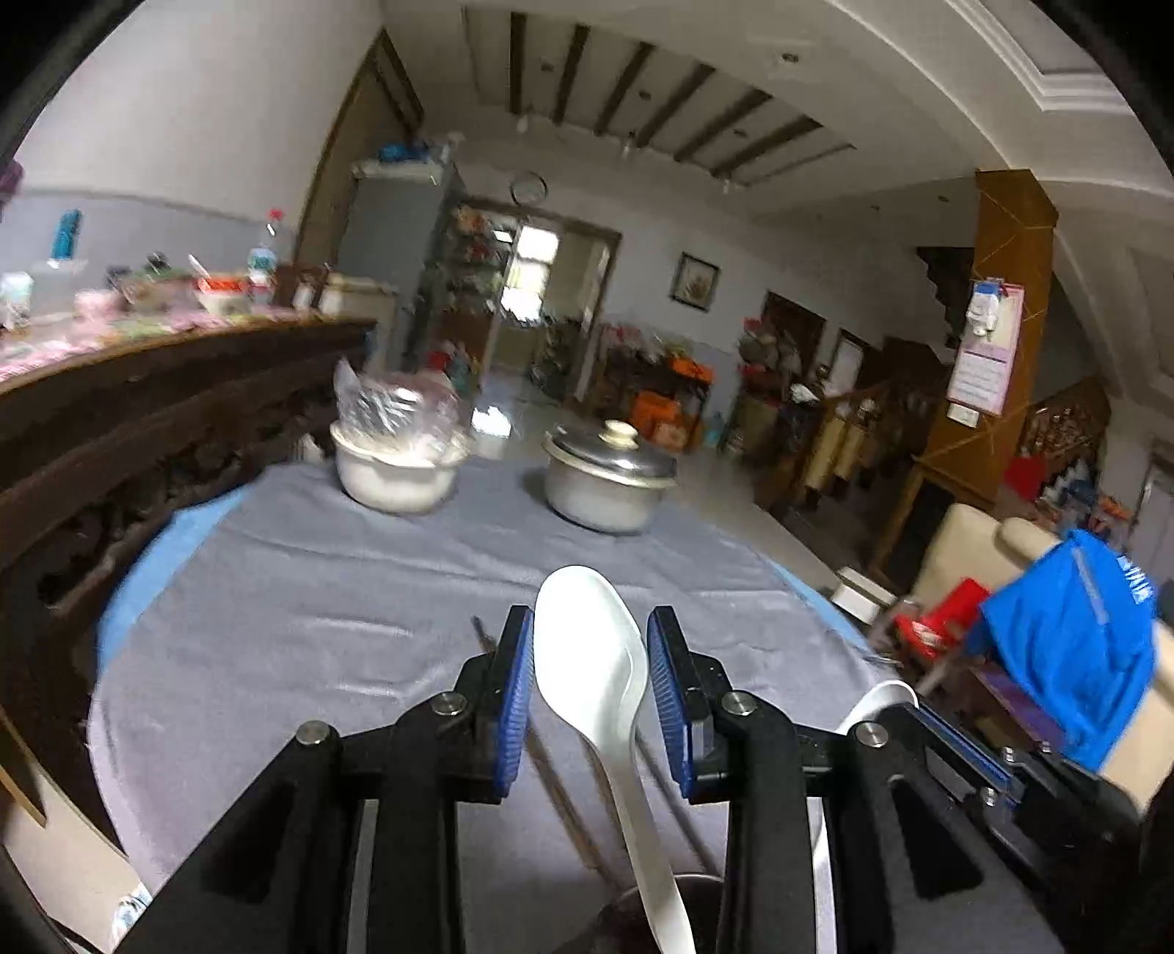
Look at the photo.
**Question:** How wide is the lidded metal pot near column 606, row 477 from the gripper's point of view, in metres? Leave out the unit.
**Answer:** 0.186

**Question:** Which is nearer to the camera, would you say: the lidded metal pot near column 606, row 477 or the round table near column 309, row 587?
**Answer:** round table

